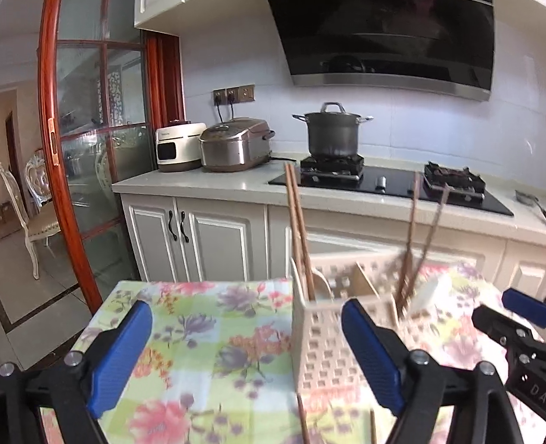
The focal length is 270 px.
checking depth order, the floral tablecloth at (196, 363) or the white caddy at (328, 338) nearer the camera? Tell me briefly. The white caddy.
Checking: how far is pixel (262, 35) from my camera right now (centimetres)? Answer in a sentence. Pixel (262, 35) sits about 113.4 centimetres away.
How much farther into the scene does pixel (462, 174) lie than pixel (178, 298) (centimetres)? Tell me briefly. Something like 30.2 centimetres.
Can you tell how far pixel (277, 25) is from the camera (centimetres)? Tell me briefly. 87.9 centimetres from the camera.
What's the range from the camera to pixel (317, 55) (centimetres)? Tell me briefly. About 94.9 centimetres.
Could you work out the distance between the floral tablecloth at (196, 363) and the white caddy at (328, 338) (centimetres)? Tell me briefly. Around 19.3 centimetres.
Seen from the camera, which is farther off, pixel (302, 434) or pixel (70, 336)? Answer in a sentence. Pixel (70, 336) is farther.
